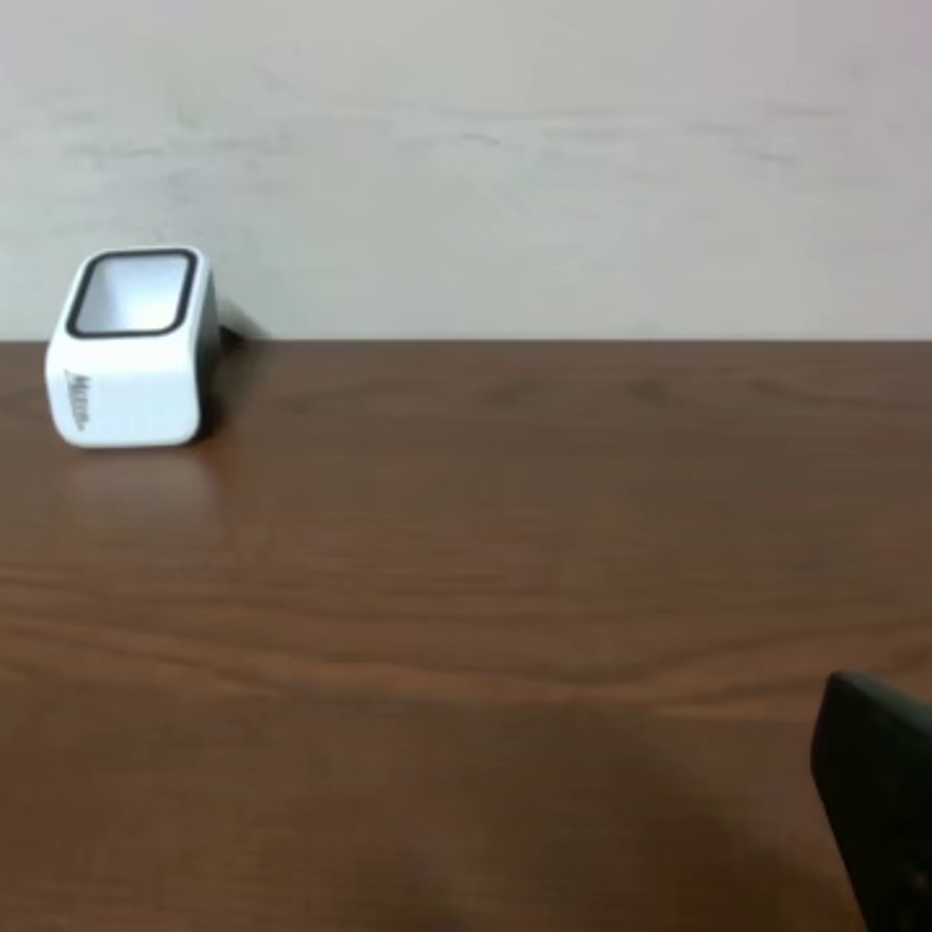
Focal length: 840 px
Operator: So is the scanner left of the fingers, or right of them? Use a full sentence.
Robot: Compared with the jaws, the scanner is off to the left.
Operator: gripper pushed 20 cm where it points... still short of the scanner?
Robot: yes
